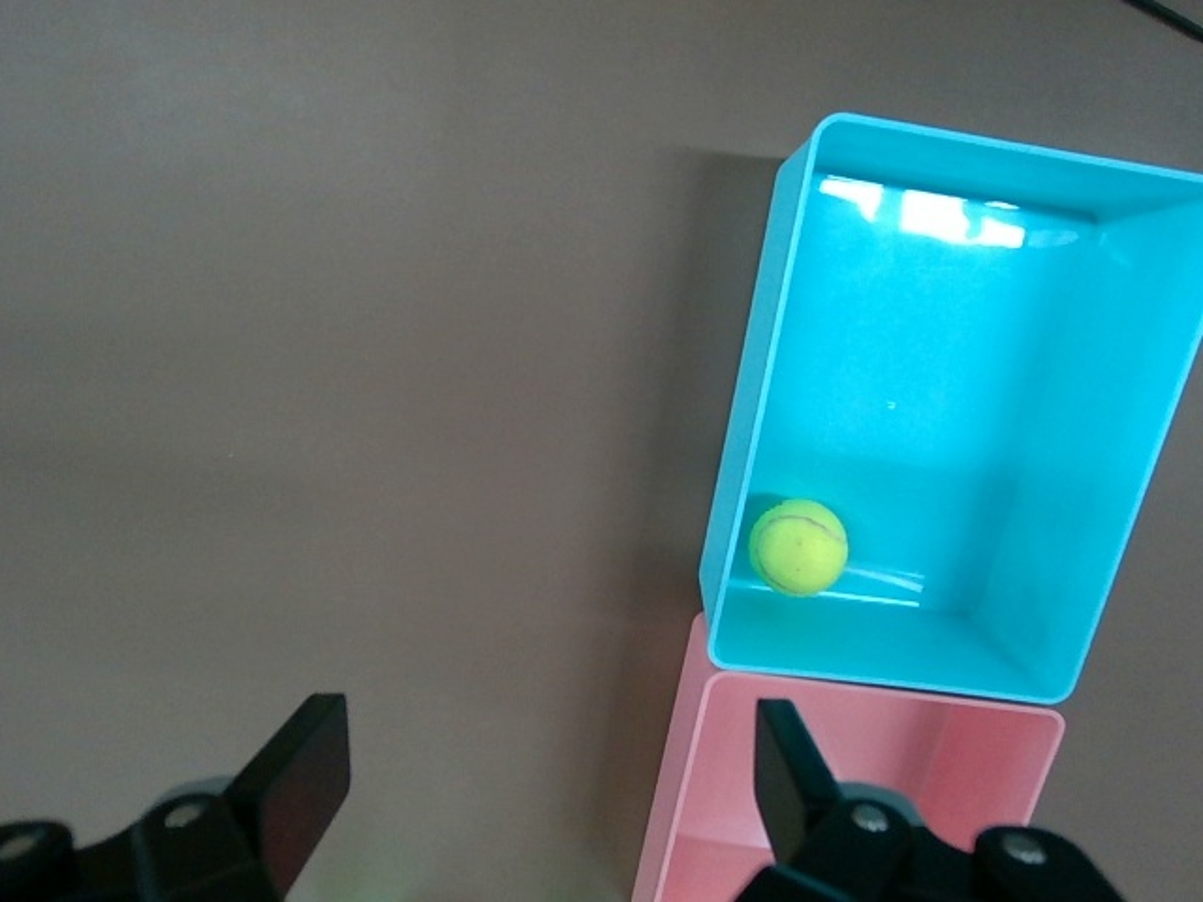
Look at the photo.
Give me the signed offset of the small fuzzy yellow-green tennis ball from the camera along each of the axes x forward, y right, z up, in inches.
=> (18.6, 4.9, -2.2)
